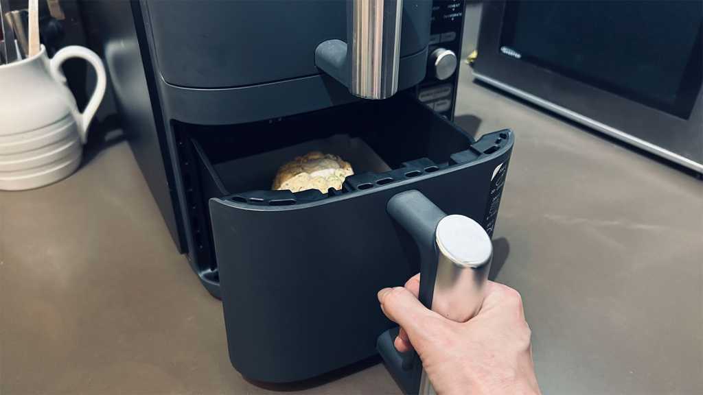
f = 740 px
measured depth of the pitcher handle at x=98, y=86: 83 centimetres.
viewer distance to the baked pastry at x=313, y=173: 67 centimetres.
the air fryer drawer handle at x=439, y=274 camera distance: 46 centimetres.
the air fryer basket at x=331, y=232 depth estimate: 51 centimetres.
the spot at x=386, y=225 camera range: 52 centimetres.
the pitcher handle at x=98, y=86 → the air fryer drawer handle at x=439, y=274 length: 53 centimetres.
